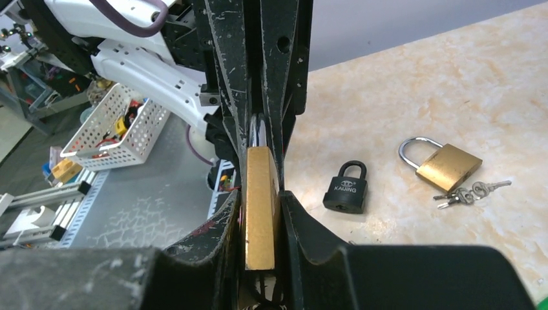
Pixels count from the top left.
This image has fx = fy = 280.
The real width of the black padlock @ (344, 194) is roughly 2.0 inches.
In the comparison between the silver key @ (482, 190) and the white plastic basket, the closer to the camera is the silver key.
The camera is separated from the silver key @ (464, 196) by 14.0 inches.
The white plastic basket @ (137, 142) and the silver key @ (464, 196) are 25.3 inches apart.
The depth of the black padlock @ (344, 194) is 15.6 inches.
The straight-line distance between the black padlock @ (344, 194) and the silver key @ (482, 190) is 6.8 inches.
